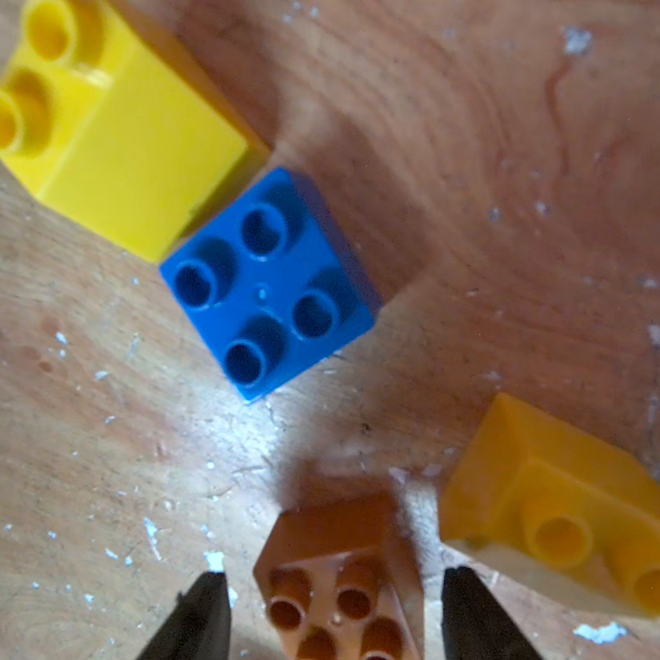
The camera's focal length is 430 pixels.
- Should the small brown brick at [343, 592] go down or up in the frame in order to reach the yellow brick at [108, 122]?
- Up.
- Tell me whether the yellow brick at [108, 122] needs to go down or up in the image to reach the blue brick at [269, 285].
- Down.
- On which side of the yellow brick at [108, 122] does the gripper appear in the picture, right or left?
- Right.
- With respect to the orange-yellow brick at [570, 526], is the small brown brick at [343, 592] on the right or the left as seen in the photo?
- Left.
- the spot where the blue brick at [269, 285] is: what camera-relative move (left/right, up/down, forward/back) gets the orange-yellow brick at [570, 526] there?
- Left 50 mm, up 38 mm and forward 10 mm.
